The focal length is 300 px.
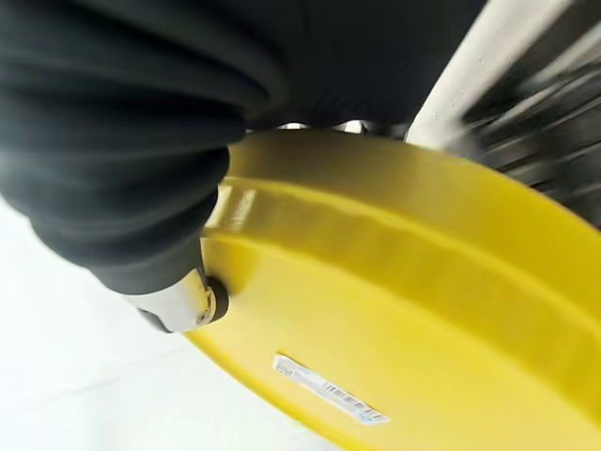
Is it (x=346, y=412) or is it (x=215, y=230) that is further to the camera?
(x=346, y=412)

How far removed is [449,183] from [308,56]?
4.0 centimetres

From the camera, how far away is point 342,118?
84mm

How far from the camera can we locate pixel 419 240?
60mm

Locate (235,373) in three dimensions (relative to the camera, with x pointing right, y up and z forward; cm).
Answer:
(-3.6, -9.5, 21.4)

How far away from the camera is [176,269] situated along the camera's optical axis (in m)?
0.078

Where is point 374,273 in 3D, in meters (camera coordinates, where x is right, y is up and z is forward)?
(0.018, -0.007, 0.061)

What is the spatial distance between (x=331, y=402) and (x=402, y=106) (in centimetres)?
15.3

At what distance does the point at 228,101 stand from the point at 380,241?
0.136 ft

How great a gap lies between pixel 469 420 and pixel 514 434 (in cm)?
1.4

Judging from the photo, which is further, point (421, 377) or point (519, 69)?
point (519, 69)

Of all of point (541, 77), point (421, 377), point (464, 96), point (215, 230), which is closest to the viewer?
point (215, 230)

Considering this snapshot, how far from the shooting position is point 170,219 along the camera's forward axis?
0.063 metres

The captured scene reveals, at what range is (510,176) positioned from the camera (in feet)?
0.677

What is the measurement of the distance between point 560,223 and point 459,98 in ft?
0.644

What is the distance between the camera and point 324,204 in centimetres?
6.8

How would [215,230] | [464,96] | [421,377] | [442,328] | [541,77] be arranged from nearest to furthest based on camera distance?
[442,328] < [215,230] < [421,377] < [541,77] < [464,96]

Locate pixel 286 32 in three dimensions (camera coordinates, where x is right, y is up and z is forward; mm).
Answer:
(0, 39, 54)

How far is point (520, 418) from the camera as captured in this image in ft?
0.309

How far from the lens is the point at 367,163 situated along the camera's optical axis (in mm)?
70

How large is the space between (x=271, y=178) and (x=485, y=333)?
5.6cm

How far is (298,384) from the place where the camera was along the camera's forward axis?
175 millimetres

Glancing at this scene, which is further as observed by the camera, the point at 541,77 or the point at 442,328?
the point at 541,77
